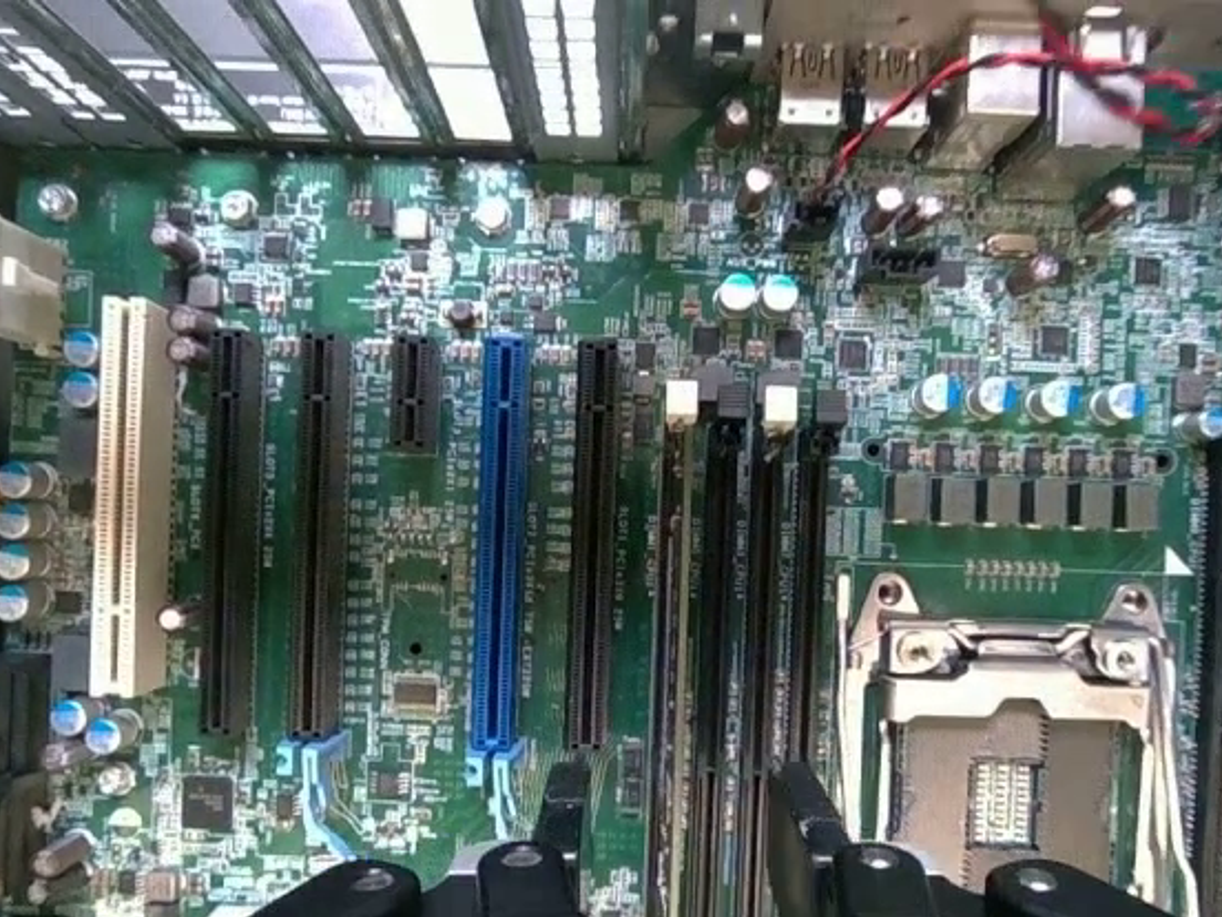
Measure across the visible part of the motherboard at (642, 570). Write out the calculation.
Physical size ~ 26.7 cm
Edges: (9, 557), (1199, 582)
Size in pixels = sqrt((1199 - 9)**2 + (582 - 557)**2) = 1190 px
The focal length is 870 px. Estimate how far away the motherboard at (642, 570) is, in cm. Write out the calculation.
Distance = focal length * physical size / size in pixels = 870 * 26.7 / 1190 = 19.5 cm
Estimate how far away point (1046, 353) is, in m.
0.20
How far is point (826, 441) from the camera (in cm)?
18.5
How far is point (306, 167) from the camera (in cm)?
19.8
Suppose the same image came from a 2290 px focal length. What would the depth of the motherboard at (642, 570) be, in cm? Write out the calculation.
Distance = focal length * physical size / size in pixels = 2290 * 26.7 / 1190 = 51.4 cm
